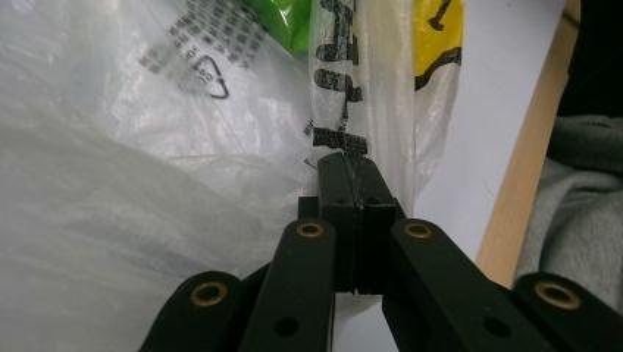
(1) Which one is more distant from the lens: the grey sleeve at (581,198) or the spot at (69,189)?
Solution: the grey sleeve at (581,198)
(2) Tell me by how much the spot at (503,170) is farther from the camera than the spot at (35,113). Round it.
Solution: around 7 cm
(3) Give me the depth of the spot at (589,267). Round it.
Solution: around 19 cm
